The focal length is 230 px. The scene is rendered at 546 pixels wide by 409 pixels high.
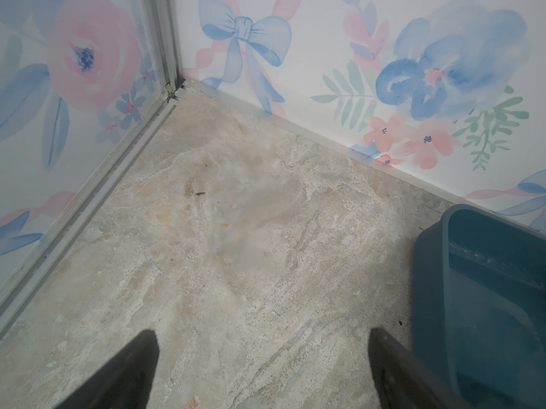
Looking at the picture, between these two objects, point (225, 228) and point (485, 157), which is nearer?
point (225, 228)

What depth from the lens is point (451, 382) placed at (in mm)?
220

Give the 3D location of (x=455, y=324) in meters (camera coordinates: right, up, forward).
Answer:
(0.248, -0.154, 0.321)

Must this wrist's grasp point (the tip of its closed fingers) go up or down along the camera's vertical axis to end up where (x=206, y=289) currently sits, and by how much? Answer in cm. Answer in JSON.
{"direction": "down", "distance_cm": 4.3}

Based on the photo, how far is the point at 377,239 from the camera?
35.2 centimetres

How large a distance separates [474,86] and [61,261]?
545 mm

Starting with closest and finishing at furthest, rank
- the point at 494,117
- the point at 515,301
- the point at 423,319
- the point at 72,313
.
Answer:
the point at 72,313 < the point at 423,319 < the point at 494,117 < the point at 515,301

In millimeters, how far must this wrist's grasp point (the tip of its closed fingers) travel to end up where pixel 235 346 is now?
187

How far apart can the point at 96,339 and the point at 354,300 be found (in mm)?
298

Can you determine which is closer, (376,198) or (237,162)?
(237,162)

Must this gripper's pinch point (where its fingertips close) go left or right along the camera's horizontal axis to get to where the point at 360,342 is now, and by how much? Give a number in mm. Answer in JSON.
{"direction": "right", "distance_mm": 110}

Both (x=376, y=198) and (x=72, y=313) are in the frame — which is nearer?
(x=72, y=313)

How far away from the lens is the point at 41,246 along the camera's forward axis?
28.2 cm

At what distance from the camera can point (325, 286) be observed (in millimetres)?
303

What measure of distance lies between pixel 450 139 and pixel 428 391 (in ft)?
1.379

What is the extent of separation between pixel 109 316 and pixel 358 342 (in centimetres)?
28.6

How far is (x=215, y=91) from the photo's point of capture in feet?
1.396

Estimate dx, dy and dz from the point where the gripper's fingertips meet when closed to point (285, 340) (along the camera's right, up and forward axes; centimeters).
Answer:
(1.7, -9.6, 17.0)

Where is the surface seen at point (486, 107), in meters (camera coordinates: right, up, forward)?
(0.293, 0.125, 0.331)

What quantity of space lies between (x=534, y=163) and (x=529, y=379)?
0.288 meters

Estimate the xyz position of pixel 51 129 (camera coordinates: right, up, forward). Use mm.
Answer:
(-256, 82, 255)

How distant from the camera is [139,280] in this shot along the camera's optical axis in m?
0.255

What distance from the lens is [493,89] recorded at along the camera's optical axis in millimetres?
313

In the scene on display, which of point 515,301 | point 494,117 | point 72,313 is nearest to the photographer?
point 72,313

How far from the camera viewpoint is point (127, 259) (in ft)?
0.855

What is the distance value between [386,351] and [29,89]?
0.352m

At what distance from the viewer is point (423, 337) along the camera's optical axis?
0.275 meters
